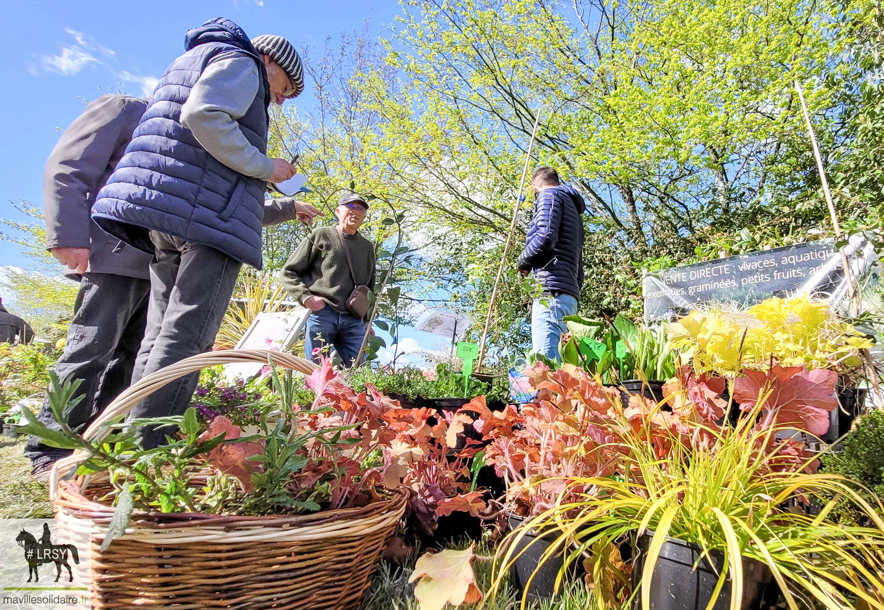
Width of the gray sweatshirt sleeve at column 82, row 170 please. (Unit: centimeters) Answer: Approx. 16.8 cm.
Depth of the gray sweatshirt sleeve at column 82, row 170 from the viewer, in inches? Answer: Approx. 66.2 in.
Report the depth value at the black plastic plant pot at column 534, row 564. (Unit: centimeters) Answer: Approx. 94.7 cm.
